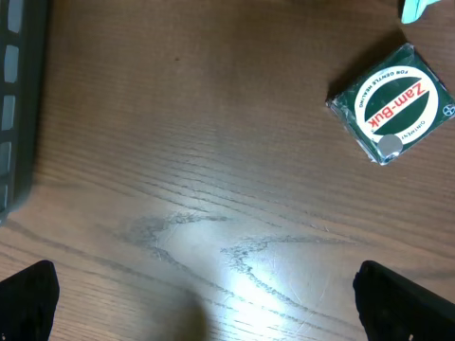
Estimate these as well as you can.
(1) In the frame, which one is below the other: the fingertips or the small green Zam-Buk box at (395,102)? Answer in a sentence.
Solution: In the frame, the fingertips are below the small green Zam-Buk box at (395,102).
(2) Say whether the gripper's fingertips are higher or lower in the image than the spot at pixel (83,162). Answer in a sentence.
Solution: The gripper's fingertips are lower in the image.
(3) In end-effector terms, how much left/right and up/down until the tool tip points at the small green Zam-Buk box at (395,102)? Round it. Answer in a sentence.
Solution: Jog 14 cm to the right and 2 cm up.
